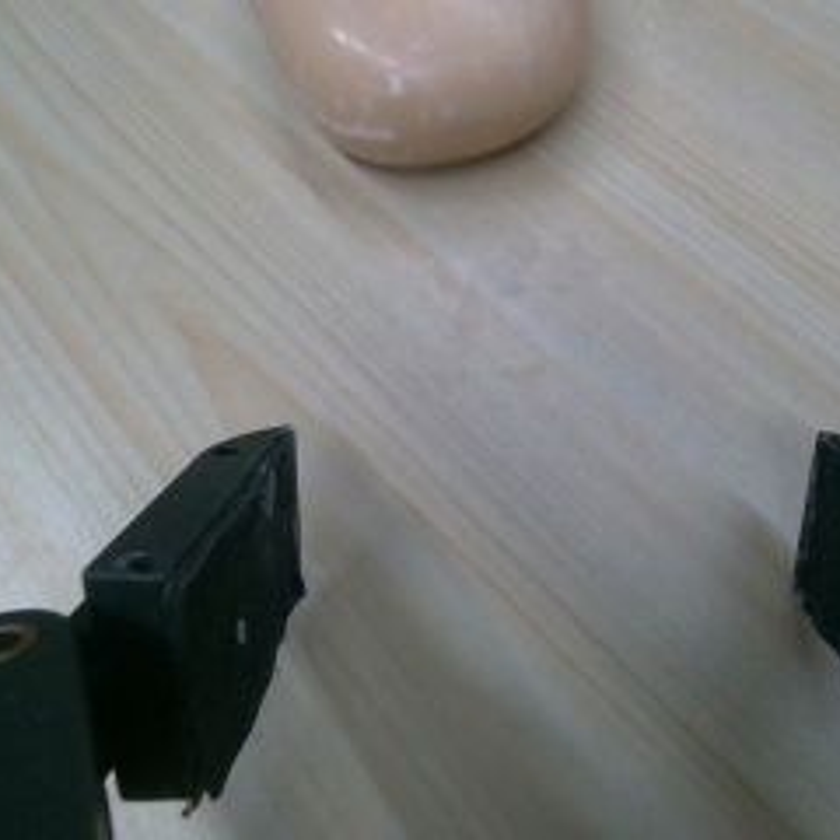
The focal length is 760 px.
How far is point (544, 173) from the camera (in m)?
0.135
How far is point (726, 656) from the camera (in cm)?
10.4
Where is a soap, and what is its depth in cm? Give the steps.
Pixel: (435, 68)
Edge pixels: (295, 84), (575, 84)
Apparent span = 575 − 295 = 280 px
True span ≈ 4.6 cm
Depth = focal length × true span / apparent span = 760 × 4.6 / 280 = 12.5 cm
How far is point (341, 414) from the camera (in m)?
0.120
